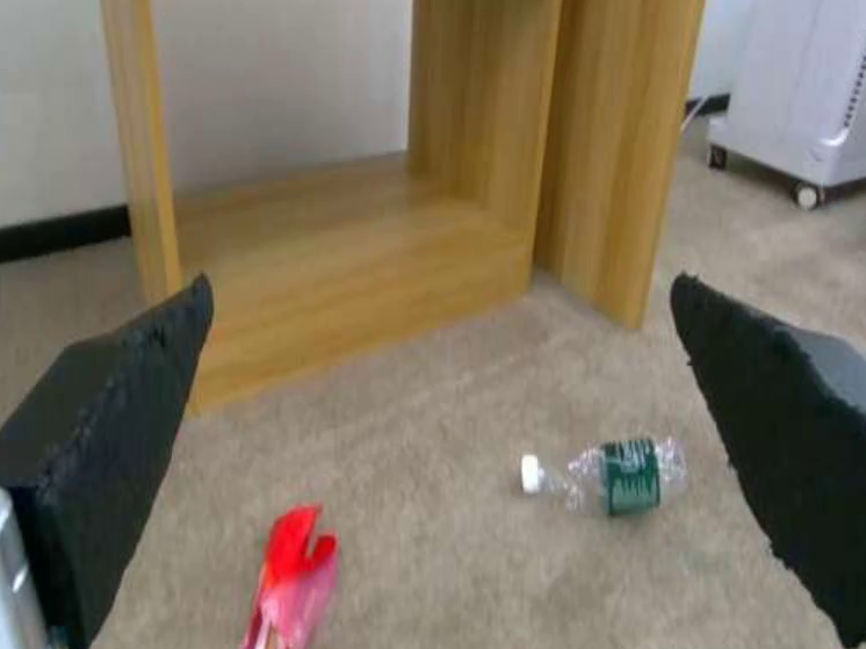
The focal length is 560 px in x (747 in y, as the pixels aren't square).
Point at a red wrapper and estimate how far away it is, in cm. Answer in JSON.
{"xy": [293, 585], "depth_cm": 50.9}
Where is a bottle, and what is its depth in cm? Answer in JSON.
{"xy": [613, 474], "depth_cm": 58.5}
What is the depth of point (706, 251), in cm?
112.2
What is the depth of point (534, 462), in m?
0.631
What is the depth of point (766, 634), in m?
0.515
